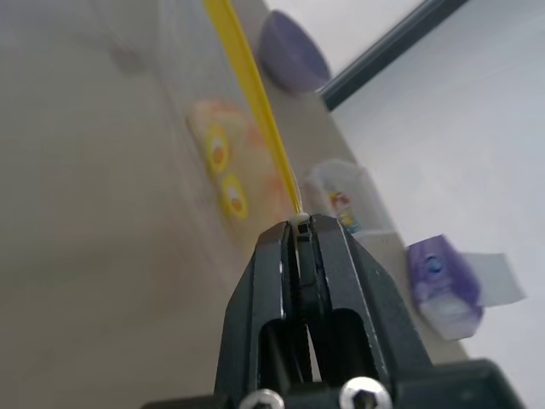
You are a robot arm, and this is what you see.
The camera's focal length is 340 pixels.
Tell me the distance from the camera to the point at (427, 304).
It's about 468 mm away.
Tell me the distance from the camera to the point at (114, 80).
It's about 273 mm away.
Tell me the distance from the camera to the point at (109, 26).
It's about 301 mm away.
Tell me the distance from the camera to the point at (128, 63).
It's about 294 mm away.
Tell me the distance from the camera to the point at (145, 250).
It's about 220 mm away.
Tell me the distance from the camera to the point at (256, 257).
It's about 75 mm away.
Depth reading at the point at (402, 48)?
It's about 769 mm away.
